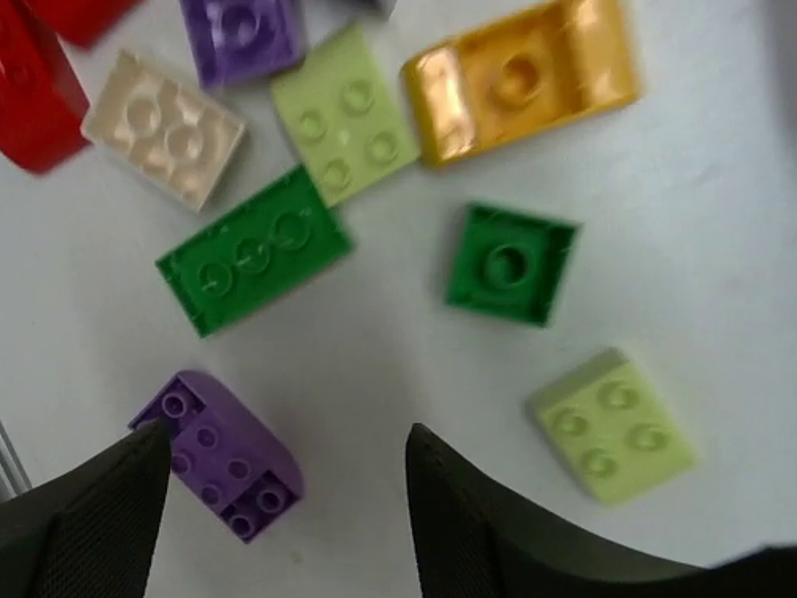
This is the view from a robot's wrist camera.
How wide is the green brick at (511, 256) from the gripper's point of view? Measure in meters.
0.030 m.
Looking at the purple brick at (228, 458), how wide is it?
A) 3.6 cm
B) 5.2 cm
A)
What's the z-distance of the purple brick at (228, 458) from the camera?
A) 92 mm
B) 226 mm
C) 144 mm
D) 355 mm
B)
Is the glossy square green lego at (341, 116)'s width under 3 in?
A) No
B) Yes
B)
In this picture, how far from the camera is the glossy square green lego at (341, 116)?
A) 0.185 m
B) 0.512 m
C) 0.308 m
A)
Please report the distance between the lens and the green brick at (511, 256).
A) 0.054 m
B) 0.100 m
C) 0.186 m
C)
